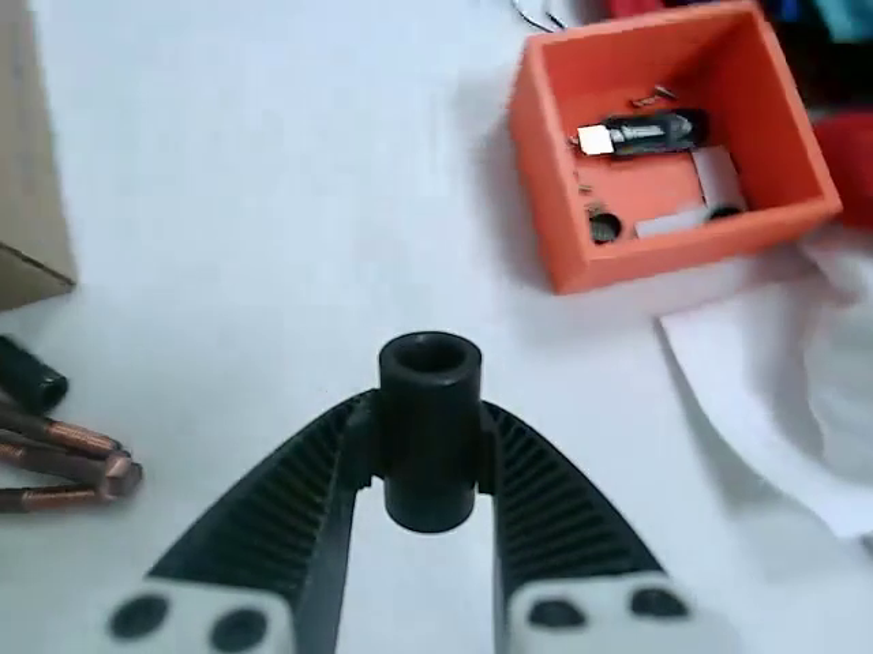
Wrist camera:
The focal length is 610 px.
Q: How wide does the hand have to open to take the black sleeve?
A: To grasp the black sleeve, the gripper must open about 2.3cm.
Q: Camera-wise, the orange bin or the black sleeve, which is closer?
A: Of the orange bin and the black sleeve, the shallower in depth is the black sleeve.
Q: How long is the black sleeve physically?
A: Physically, the black sleeve is about 4.3cm in length.
